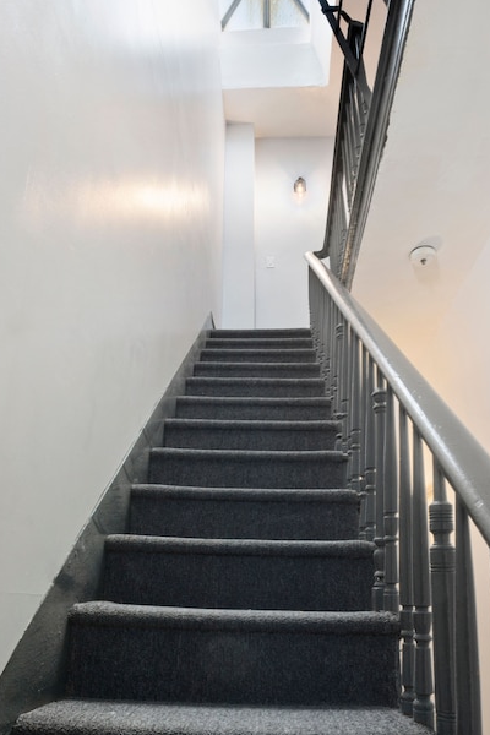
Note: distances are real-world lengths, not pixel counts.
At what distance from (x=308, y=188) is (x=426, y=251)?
3.17 meters

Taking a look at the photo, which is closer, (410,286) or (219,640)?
(219,640)

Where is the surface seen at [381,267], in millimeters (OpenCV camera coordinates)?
(790, -558, 3450)

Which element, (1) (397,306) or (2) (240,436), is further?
(1) (397,306)

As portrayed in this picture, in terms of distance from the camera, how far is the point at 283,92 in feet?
19.2

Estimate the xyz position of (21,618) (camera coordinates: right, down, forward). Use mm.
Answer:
(-452, 508, 1135)

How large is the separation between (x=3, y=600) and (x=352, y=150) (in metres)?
3.10

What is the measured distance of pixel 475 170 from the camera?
2734mm

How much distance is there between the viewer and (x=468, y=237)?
3130 mm

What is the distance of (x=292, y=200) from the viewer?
618 centimetres

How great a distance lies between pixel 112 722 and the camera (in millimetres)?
1061

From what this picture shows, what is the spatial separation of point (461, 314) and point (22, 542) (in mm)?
2967

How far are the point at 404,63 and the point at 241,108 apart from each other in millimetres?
4004

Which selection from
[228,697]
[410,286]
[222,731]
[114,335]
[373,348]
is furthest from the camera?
[410,286]

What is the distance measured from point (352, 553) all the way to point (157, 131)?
1.93 meters

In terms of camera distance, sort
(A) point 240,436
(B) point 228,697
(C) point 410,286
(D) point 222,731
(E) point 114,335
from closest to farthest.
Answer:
1. (D) point 222,731
2. (B) point 228,697
3. (E) point 114,335
4. (A) point 240,436
5. (C) point 410,286

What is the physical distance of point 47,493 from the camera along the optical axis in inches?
51.0

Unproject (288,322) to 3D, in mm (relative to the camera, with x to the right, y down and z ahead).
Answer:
(428, -409, 5781)

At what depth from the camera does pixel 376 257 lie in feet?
11.1

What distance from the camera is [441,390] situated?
3.77m

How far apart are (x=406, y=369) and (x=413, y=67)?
1502 mm

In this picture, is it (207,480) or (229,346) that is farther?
(229,346)

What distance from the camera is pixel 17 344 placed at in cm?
120
